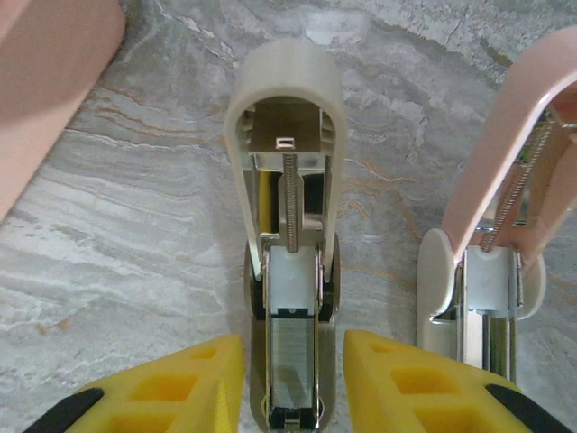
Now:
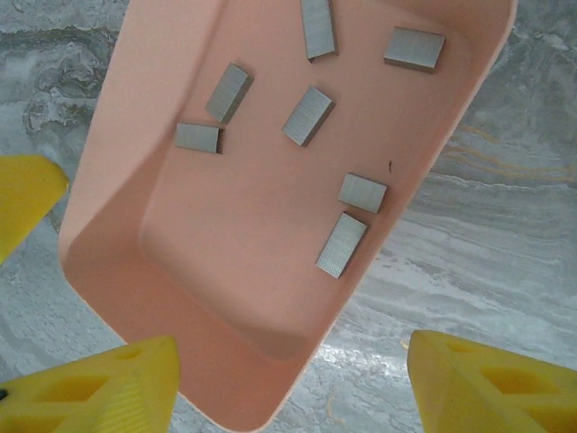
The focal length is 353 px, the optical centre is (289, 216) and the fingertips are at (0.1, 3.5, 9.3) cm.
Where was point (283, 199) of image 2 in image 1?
out of view
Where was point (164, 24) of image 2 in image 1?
out of view
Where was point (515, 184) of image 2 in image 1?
[157, 144]
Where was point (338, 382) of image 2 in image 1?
out of view
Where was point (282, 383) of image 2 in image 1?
out of view
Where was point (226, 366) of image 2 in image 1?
out of view
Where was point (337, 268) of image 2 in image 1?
out of view
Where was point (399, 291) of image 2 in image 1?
[41, 264]
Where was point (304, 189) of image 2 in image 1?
out of view
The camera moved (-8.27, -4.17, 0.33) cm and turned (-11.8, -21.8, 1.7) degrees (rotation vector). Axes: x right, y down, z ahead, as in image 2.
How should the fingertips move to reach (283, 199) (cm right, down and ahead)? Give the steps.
Match in image 1: out of view, so can't triangulate
Depth ≈ 16.5 cm
Right of the camera = (x − centre x) × depth ÷ focal length = (283 − 289) × 16.5 ÷ 353 = -0.3 cm
Down from the camera = (y − centre y) × depth ÷ focal length = (199 − 216) × 16.5 ÷ 353 = -0.8 cm
From the fingertips = (right, down, depth) − fingertips = (-0.3, -0.8, 16.5) − (0.1, 3.5, 9.3) = (-0.4, -4.3, 7.2) cm
If I closed now, would that point be between the fingertips? no
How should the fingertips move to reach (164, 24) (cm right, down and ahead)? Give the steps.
Match in image 1: out of view, so can't triangulate
Depth ≈ 16.0 cm
Right of the camera = (x − centre x) × depth ÷ focal length = (164 − 289) × 16.0 ÷ 353 = -5.7 cm
Down from the camera = (y − centre y) × depth ÷ focal length = (24 − 216) × 16.0 ÷ 353 = -8.7 cm
From the fingertips = (right, down, depth) − fingertips = (-5.7, -8.7, 16.0) − (0.1, 3.5, 9.3) = (-5.8, -12.2, 6.7) cm
If I closed now, would that point be between the fingertips? no
